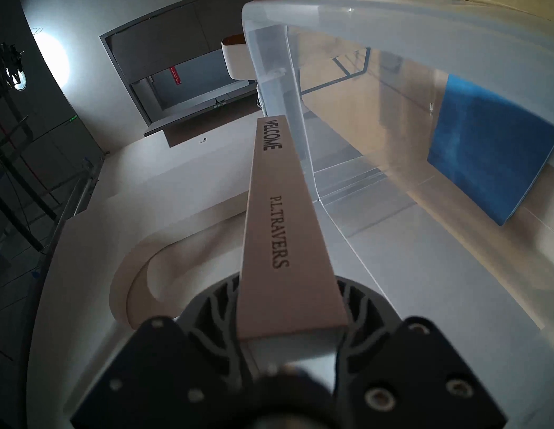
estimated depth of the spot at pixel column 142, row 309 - 173 centimeters
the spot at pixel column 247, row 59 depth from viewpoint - 239 centimeters
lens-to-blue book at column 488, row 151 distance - 26 centimeters
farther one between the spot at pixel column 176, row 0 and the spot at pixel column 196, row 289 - the spot at pixel column 176, row 0
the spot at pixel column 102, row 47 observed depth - 296 centimeters
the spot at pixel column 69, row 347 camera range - 142 centimeters
